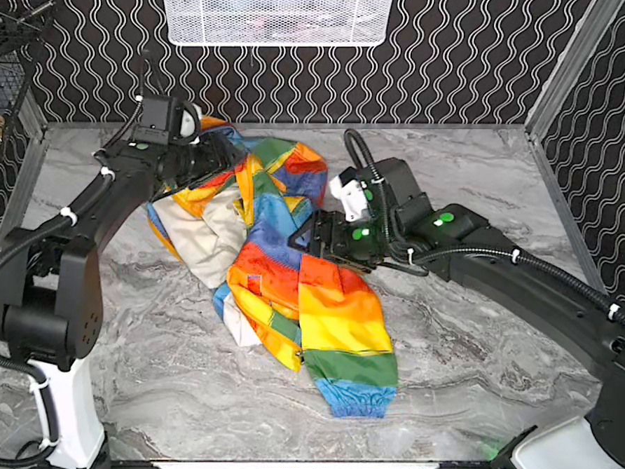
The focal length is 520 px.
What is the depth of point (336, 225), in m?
0.725
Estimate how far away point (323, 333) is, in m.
0.886
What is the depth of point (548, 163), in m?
1.217
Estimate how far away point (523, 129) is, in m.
1.240
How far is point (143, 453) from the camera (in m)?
0.795
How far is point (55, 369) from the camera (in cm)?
54.0
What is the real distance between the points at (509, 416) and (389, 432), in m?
0.199
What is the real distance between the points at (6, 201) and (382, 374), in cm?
84.7
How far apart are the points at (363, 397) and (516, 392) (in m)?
0.250
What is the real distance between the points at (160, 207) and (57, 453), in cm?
49.7
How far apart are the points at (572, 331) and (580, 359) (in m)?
0.031
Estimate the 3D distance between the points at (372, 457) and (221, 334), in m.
0.306
